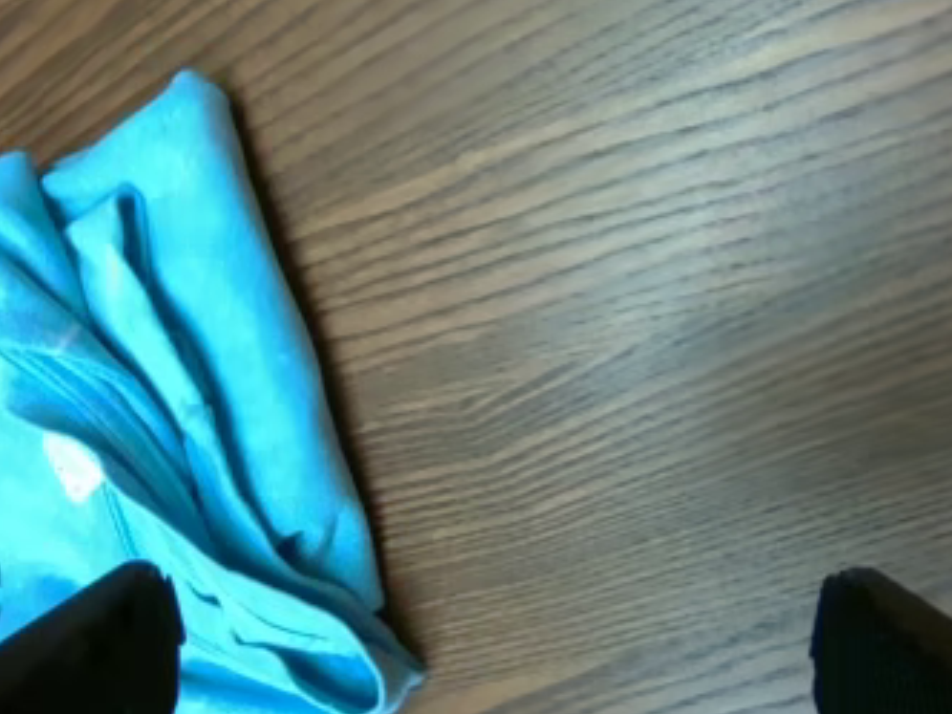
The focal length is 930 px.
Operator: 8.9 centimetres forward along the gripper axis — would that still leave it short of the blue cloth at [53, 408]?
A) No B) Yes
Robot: B
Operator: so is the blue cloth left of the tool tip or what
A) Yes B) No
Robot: A
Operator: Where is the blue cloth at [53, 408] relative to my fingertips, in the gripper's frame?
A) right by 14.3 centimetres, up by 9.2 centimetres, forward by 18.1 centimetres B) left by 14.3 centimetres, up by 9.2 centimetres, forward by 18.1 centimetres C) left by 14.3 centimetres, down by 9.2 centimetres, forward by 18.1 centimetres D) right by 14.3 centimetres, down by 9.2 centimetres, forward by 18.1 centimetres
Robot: C
